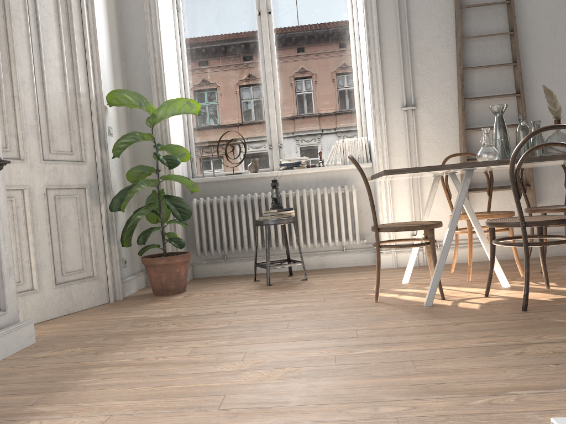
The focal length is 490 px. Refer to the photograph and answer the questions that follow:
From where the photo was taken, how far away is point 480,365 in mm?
1798

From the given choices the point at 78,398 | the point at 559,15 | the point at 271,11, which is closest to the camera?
the point at 78,398

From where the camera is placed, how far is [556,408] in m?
1.41

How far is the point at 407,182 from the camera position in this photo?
13.9 feet

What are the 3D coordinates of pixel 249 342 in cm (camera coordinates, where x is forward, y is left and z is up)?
(236, 16, -61)

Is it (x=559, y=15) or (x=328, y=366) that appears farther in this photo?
(x=559, y=15)

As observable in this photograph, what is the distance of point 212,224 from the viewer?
453 centimetres

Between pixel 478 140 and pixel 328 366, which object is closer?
pixel 328 366

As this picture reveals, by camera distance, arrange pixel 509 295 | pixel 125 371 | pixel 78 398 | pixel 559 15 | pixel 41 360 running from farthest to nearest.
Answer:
pixel 559 15 → pixel 509 295 → pixel 41 360 → pixel 125 371 → pixel 78 398

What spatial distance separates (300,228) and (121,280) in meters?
1.58

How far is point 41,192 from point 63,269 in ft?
1.80

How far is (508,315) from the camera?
243 centimetres

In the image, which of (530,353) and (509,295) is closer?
(530,353)

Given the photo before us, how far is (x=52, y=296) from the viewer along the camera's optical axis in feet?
10.8

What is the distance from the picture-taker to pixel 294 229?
13.1ft

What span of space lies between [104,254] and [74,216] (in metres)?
0.38

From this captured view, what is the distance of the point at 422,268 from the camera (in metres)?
4.09

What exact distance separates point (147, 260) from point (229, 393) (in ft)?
7.35

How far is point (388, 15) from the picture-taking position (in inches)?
165

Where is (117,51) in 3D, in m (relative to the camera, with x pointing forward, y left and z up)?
(4.27, 1.44, 1.44)

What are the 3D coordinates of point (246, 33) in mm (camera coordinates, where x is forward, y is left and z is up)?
(4801, 355, 1793)

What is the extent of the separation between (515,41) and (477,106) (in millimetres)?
576

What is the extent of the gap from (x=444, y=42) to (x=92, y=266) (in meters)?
3.39
